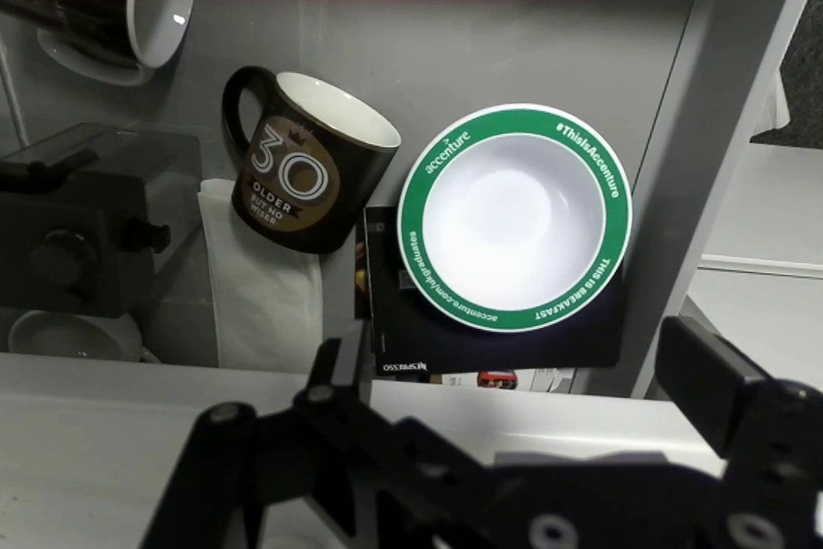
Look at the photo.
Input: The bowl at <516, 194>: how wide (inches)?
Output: It's about 6.5 in across.
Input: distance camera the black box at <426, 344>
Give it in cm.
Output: It's 45.4 cm away.
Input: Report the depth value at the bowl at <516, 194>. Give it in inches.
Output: The camera is 15.9 in from the bowl at <516, 194>.
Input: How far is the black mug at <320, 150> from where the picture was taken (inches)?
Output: Estimated at 12.5 in.
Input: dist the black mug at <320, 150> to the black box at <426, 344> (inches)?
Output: Just about 8.1 in.
